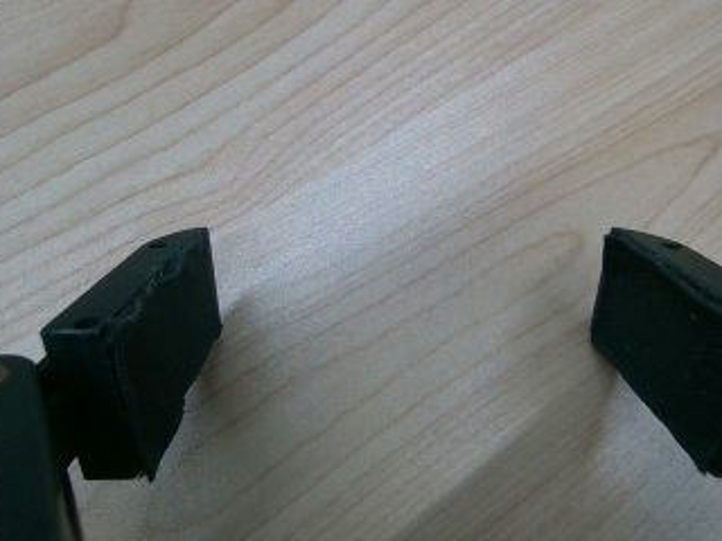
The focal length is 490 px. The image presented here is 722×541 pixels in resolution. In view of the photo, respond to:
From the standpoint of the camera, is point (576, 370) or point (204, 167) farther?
point (204, 167)

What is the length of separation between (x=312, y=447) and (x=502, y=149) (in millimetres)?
81

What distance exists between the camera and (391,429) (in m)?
0.09

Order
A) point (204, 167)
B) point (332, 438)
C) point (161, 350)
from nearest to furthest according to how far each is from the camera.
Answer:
point (161, 350)
point (332, 438)
point (204, 167)

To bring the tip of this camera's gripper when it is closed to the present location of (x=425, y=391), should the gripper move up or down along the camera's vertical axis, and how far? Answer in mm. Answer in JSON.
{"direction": "down", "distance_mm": 28}

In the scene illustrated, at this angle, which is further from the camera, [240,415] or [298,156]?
[298,156]

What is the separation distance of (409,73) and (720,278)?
9.1 centimetres

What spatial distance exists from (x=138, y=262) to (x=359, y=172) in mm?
57

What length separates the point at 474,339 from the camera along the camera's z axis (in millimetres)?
100

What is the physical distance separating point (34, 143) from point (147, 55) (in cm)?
3.7

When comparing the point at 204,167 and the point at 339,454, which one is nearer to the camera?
the point at 339,454

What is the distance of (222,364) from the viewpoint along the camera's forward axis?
10.0 centimetres

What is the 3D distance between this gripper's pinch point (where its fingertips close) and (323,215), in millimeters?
18

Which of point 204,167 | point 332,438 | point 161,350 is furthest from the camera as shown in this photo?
point 204,167

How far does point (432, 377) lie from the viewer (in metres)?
0.10

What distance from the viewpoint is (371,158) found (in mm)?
119

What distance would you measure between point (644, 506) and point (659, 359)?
0.109 ft

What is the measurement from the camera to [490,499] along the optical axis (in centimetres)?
8.8

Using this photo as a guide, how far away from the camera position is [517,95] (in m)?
0.13

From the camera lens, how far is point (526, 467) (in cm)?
9.0

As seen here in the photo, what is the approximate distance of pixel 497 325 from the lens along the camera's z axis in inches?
4.00

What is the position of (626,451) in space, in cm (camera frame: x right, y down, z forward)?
(5.0, 3.4, 9.1)

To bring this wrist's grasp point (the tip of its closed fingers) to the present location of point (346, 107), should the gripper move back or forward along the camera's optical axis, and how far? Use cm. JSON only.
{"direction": "forward", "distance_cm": 1.8}

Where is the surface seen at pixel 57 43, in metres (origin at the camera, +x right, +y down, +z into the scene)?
(-0.084, -0.063, 0.136)

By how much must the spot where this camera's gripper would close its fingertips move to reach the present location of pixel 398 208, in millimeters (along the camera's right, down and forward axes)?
(1, -10, 6)

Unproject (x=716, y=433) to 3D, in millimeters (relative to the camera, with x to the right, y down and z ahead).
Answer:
(46, 21, 62)
